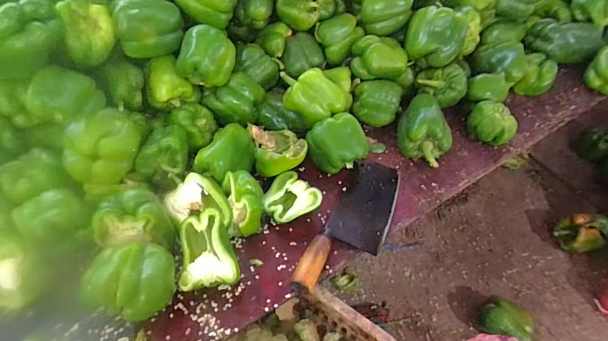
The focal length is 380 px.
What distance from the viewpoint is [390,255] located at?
0.919 m

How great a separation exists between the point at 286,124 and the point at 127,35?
0.301 metres

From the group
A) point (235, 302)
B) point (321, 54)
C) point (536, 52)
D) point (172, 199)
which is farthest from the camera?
point (536, 52)

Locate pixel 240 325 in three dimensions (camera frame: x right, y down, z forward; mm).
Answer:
(-83, 202, 493)

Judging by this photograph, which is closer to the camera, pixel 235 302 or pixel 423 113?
pixel 235 302

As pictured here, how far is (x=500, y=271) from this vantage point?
0.907m

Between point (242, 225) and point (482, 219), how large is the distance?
2.408ft

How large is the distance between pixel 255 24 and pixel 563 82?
2.591ft

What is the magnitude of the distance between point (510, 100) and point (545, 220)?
36.4 centimetres

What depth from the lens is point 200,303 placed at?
51.1 cm

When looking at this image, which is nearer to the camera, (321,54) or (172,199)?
(172,199)

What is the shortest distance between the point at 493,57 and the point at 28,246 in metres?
0.888

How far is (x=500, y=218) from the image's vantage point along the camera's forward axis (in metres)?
1.012

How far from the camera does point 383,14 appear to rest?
709 millimetres

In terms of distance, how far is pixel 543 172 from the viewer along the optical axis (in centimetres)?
118.8

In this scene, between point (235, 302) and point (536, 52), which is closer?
point (235, 302)

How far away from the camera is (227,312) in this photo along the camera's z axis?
19.84 inches

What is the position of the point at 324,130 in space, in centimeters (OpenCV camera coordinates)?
(3.3, -6.6, 61.8)

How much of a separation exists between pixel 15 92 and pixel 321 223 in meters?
0.497

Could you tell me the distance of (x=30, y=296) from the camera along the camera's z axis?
19.45 inches

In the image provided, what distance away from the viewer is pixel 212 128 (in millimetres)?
673

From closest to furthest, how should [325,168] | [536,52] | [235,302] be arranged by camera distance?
[235,302]
[325,168]
[536,52]

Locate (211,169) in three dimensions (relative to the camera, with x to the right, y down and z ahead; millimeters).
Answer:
(-141, -1, 581)
